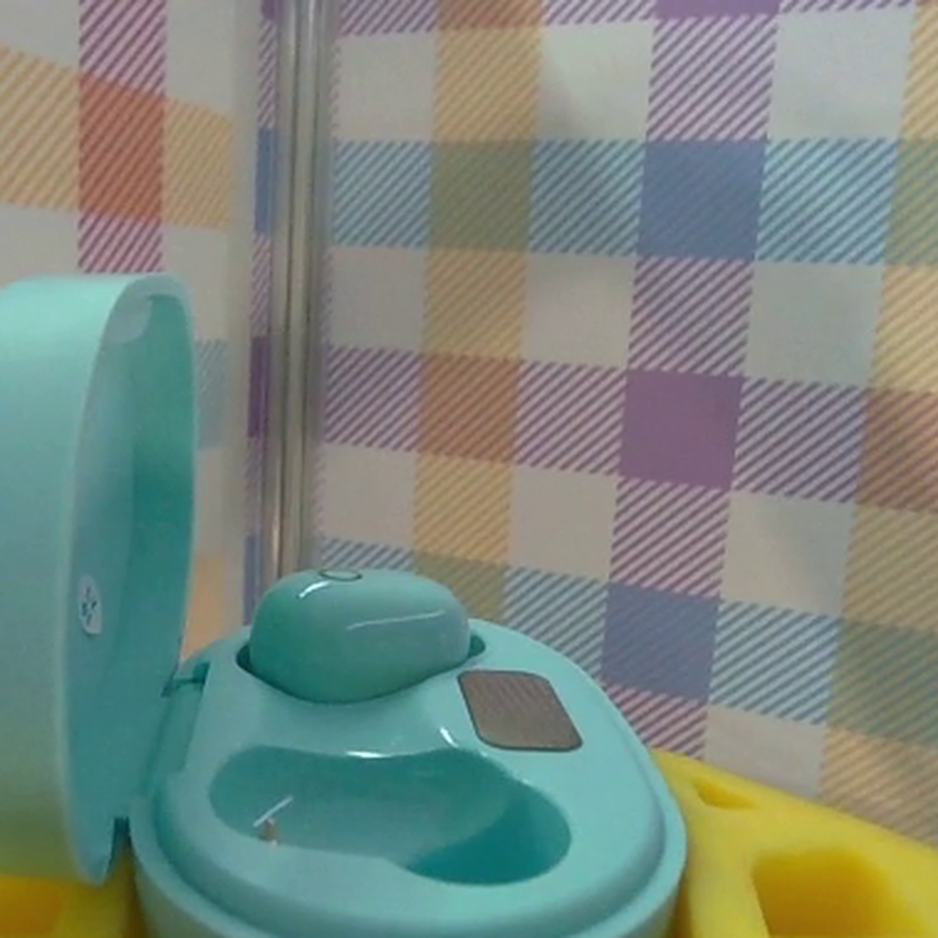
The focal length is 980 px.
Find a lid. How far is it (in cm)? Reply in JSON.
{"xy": [50, 565], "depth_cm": 4.9}
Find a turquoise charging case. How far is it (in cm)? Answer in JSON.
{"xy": [392, 822], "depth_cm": 6.9}
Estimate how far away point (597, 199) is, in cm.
76.8
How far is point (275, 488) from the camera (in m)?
0.884
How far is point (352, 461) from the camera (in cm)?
88.2
